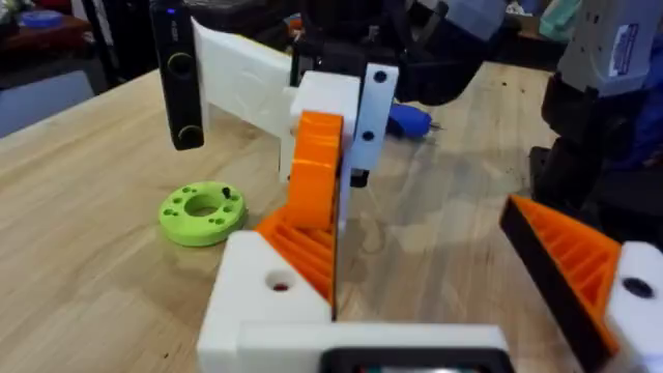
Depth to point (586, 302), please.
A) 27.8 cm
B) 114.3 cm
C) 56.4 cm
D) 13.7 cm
D)
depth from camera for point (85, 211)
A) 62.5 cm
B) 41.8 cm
B)
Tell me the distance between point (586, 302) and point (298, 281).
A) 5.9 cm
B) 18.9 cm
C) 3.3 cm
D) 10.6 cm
D)
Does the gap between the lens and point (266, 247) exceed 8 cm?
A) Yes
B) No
A)
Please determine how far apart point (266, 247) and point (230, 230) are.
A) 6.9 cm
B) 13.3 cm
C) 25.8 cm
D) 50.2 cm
C)
